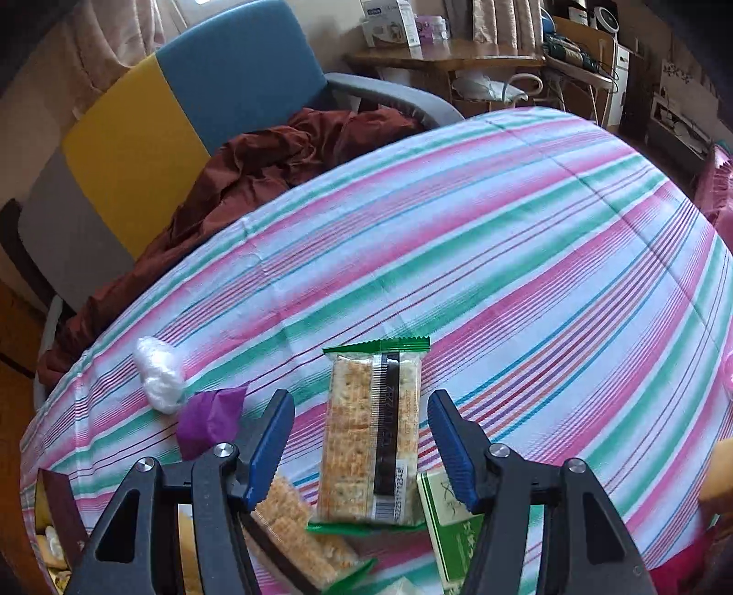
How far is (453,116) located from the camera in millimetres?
354

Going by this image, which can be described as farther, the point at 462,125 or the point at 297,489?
the point at 462,125

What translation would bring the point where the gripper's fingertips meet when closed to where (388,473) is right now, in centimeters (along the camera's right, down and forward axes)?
(1.2, 3.8, -0.9)

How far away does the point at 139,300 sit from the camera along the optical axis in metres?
0.272

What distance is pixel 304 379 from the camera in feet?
0.587

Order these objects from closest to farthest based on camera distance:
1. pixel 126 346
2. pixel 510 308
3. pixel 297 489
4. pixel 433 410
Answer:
pixel 433 410
pixel 297 489
pixel 510 308
pixel 126 346

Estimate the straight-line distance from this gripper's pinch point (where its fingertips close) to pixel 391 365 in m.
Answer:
0.027

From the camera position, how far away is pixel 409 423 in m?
0.131

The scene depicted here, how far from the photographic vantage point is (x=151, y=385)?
6.53 inches

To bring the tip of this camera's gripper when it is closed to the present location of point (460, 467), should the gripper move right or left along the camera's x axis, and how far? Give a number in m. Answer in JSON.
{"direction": "right", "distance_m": 0.029}

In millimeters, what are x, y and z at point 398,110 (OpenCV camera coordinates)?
(69, -380, 404)

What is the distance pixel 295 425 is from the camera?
16.7 cm

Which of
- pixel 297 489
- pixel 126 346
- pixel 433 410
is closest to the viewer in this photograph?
pixel 433 410

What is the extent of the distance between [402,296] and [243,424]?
0.142m

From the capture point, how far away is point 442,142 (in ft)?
0.889

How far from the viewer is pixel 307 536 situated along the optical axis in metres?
0.115

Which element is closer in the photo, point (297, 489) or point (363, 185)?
point (297, 489)

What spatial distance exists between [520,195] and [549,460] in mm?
218

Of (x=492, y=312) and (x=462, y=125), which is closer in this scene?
(x=492, y=312)

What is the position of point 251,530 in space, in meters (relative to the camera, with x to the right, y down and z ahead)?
(-0.062, 0.122, 0.119)

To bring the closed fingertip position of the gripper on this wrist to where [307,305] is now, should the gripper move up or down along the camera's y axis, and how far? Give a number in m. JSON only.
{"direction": "up", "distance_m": 0.047}

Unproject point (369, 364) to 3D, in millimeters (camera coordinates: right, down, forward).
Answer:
(5, 24, 150)

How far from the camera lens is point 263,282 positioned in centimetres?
22.7

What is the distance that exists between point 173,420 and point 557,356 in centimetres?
28.9

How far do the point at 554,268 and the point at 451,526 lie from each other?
183 mm

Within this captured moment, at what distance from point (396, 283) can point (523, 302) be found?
9.1 centimetres

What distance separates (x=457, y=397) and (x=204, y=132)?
798 mm
